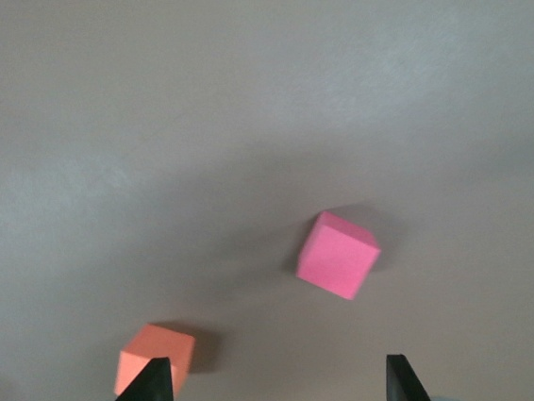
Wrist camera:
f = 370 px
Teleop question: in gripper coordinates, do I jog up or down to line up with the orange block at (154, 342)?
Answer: down
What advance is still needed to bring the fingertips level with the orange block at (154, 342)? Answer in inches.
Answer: 10.3 inches
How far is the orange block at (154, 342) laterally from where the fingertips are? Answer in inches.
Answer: 6.5 inches left
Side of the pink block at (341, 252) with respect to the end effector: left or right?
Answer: right
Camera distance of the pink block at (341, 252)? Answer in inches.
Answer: 13.9 inches
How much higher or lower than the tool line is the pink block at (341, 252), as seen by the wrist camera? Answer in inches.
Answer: 0.6 inches up
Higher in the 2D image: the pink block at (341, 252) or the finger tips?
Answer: the pink block at (341, 252)
